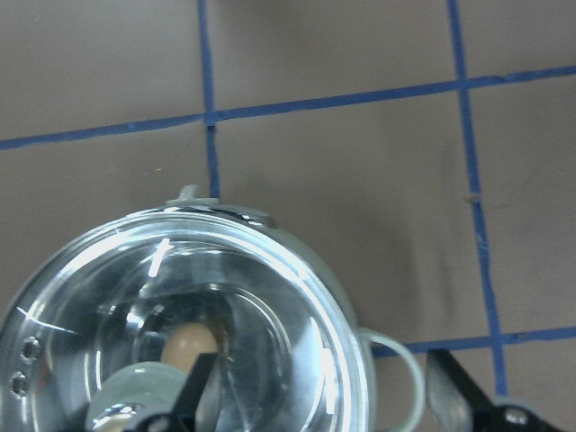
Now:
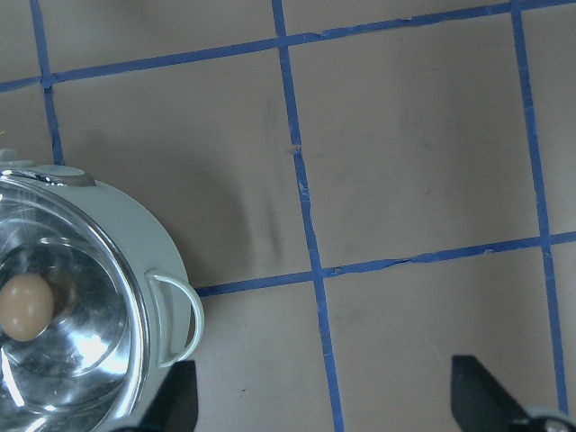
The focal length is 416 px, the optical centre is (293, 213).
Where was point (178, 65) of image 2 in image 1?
[349, 106]
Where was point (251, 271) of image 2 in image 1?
[420, 332]
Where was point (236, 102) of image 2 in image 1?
[409, 145]
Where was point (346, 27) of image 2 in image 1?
[531, 71]
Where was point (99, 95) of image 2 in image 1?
[263, 134]
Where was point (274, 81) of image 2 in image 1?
[452, 125]
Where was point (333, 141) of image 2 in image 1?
[517, 191]
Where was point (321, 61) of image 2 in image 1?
[504, 106]
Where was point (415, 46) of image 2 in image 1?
out of view
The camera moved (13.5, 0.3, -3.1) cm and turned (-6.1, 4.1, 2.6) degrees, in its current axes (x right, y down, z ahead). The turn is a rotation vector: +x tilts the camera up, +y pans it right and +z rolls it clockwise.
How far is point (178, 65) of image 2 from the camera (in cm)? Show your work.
Match in image 1: (349, 106)
Lens distortion: small
Corrected for the turn = (349, 106) rotated by (6.1, -4.1, -2.6) degrees = (314, 56)
Disparity in x = 314 - 178 = 136 px
Pixels from centre = 314 - 293 = 21 px
Depth = (focal length * move right - pixels from centre * move ahead) / disparity = (416 * 13.5 - 21 * (-3.1)) / 136 = (5616 - (-65.1)) / 136 = 5681.1 / 136 = 41.8 cm
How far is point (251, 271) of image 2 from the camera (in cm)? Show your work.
Match in image 1: (420, 332)
Lens distortion: small
Corrected for the turn = (420, 332) rotated by (6.1, -4.1, -2.6) degrees = (390, 279)
Disparity in x = 390 - 251 = 139 px
Pixels from centre = 390 - 293 = 97 px
Depth = (focal length * move right - pixels from centre * move ahead) / disparity = (416 * 13.5 - 97 * (-3.1)) / 139 = (5616 - (-300.7)) / 139 = 5916.7 / 139 = 42.6 cm
